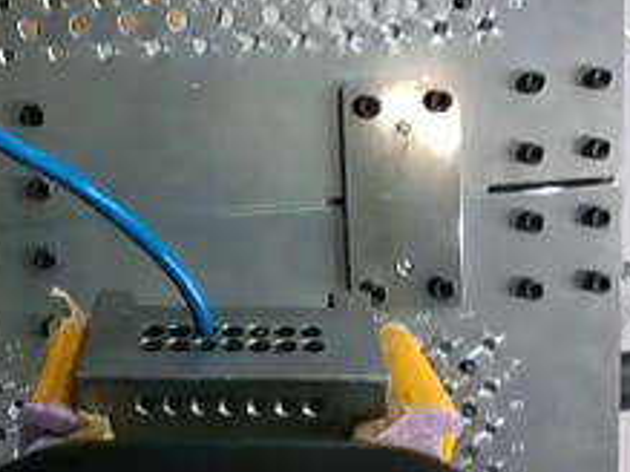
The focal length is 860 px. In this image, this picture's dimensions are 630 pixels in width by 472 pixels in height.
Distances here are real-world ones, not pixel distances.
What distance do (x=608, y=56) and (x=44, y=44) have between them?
23.9cm

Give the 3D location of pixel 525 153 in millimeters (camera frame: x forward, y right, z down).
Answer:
(387, 90, -36)

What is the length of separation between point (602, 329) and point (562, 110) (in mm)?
102

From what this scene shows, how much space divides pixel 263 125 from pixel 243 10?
48 mm

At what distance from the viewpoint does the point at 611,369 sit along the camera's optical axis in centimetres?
41.5

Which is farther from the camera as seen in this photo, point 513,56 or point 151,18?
point 513,56

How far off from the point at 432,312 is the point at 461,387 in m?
0.038

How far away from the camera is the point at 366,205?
0.374 meters

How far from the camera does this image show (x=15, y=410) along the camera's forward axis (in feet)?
1.213

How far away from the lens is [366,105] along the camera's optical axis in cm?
36.5

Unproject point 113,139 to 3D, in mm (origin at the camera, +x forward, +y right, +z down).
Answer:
(353, -83, -40)

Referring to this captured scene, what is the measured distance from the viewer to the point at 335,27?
1.190 feet

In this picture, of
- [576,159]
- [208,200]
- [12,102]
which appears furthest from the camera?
[576,159]

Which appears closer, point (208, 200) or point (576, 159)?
point (208, 200)

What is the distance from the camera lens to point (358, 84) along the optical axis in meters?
0.365

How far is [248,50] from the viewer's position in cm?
35.7

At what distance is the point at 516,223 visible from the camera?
393mm

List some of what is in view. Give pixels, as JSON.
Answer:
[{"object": "connector", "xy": [228, 361]}]
